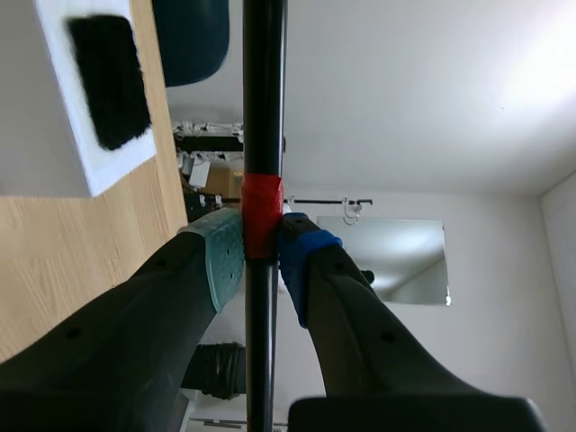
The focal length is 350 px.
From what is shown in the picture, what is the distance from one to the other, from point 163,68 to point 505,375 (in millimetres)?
2757

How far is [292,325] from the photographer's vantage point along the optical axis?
100.29 inches

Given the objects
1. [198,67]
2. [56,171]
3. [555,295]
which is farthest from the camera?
[555,295]

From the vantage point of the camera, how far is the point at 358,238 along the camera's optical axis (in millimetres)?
2728

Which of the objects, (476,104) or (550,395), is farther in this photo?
(550,395)

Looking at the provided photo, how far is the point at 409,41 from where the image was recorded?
143.1 centimetres

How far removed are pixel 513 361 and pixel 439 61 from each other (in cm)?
206.1

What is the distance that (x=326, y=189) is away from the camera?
2.843 meters

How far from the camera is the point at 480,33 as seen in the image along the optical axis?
1.354 metres

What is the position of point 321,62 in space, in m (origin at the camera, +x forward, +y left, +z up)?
(1.587, -0.127, 0.686)

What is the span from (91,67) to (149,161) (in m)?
0.270

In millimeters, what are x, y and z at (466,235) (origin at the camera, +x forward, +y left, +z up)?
(2659, -1312, -162)

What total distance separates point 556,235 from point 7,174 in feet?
9.980

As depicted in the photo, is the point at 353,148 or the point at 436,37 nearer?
the point at 436,37

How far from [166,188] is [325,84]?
4.402ft

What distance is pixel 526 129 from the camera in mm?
1908

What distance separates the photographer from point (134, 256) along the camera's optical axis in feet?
1.569

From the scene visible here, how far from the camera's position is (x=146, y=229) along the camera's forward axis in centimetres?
50.6

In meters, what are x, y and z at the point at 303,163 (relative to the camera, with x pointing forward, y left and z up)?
(2.470, -0.070, 0.354)

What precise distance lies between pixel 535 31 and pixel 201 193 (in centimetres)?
173.1

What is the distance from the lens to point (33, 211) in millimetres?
307

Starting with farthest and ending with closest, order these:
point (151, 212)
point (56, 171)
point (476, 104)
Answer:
point (476, 104), point (151, 212), point (56, 171)

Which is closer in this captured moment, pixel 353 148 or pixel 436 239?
pixel 353 148
